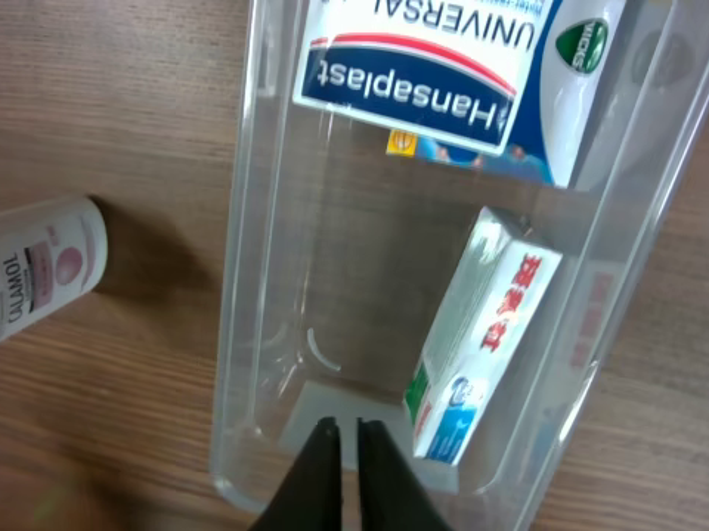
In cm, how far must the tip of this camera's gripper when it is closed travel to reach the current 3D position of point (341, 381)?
20.0

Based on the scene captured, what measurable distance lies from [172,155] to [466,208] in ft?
0.532

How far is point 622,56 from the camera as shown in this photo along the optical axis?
8.46 inches

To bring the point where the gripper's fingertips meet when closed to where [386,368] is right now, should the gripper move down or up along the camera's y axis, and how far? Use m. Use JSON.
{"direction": "down", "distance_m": 0.026}

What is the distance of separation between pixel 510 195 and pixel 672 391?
14.5 centimetres

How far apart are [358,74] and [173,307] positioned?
193mm

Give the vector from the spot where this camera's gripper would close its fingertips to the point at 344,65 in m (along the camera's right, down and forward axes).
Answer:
(-0.004, -0.105, 0.072)

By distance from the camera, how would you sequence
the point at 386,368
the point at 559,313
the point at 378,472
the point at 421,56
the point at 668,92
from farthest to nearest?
1. the point at 386,368
2. the point at 559,313
3. the point at 668,92
4. the point at 421,56
5. the point at 378,472

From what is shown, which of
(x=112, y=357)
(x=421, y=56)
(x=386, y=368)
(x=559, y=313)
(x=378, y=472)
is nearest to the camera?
(x=378, y=472)

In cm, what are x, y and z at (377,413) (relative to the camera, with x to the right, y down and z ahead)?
(1.4, 9.0, 29.0)

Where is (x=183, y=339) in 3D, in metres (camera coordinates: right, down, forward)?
(-0.106, 0.047, 0.300)

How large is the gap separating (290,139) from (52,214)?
0.426ft

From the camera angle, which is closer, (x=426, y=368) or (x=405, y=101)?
(x=405, y=101)

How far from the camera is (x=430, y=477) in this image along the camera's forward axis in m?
0.235

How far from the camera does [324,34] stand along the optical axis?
0.541 ft

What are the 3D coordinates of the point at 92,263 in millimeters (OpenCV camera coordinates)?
(-149, -1, 273)

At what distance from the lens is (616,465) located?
0.281m

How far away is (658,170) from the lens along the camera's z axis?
0.227 m

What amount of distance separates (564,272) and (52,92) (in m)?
0.295

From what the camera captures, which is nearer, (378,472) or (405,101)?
(378,472)

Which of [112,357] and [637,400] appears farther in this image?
[112,357]

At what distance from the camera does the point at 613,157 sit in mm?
229

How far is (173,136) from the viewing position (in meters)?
0.261

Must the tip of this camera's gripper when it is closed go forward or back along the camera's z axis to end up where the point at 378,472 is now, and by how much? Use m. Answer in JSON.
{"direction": "back", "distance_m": 0.026}

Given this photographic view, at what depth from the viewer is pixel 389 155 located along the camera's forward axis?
244 millimetres

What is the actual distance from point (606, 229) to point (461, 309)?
0.087 meters

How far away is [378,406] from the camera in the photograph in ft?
0.957
